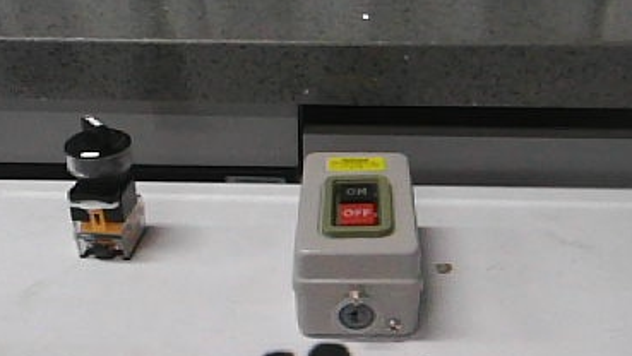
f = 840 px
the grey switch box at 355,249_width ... 55 millimetres
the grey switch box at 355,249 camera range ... 371 millimetres
